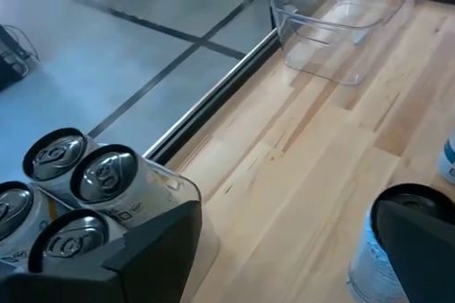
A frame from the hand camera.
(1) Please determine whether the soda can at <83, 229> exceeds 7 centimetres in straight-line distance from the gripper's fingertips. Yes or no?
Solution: Yes.
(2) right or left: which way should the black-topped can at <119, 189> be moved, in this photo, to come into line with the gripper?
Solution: Right.
